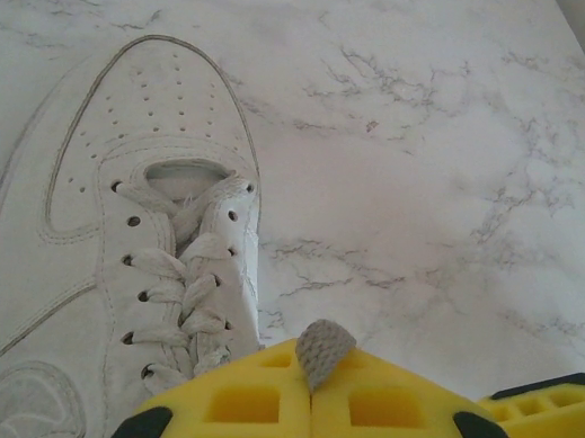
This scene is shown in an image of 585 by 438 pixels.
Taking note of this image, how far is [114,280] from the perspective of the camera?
4.95 inches

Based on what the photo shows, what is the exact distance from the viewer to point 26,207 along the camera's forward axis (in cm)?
14.7

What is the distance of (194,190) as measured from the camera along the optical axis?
147 millimetres

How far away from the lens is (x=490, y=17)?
447 millimetres

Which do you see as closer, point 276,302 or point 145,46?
point 145,46

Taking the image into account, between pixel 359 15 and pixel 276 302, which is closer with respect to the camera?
pixel 276 302

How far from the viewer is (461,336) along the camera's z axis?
27.4cm

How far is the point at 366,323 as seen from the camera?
24.3cm

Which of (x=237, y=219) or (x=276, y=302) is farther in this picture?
(x=276, y=302)

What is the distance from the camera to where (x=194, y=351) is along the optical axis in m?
0.11

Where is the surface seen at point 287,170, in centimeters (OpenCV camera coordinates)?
(-0.2, -2.8, 25.4)

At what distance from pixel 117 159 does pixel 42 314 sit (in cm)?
5.2

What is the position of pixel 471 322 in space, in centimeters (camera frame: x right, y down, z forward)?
(11.8, 6.8, 28.3)

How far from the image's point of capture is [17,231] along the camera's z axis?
14.3 cm

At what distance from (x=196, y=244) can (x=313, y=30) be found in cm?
23.0

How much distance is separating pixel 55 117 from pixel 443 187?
249 mm

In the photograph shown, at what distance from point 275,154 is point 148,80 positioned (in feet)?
0.32
